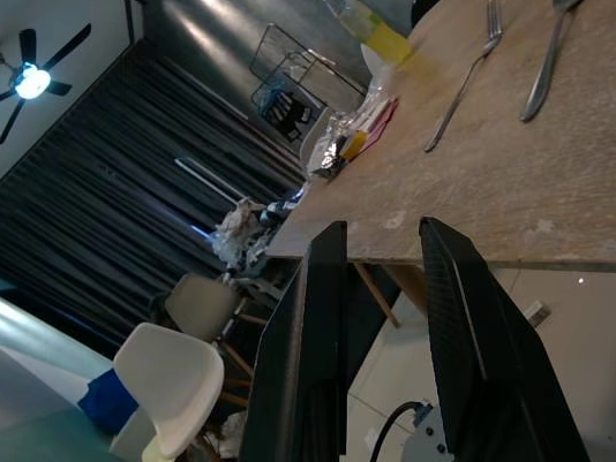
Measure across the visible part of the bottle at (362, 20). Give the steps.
Physical size ~ 5.6 cm
Endpoints: (351, 34), (370, 11)
Size in the image = sqrt((370 - 351)**2 + (34 - 11)**2) = 30 px
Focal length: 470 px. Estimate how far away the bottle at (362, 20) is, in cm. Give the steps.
Distance from the camera = focal length * physical size / size in the image = 470 * 5.6 / 30 = 87.7 cm
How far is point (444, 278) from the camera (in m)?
0.083
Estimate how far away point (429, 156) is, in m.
0.456
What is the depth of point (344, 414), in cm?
6.4
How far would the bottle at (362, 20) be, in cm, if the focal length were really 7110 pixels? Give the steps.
Distance from the camera = focal length * physical size / size in the image = 7110 * 5.6 / 30 = 1327.2 cm
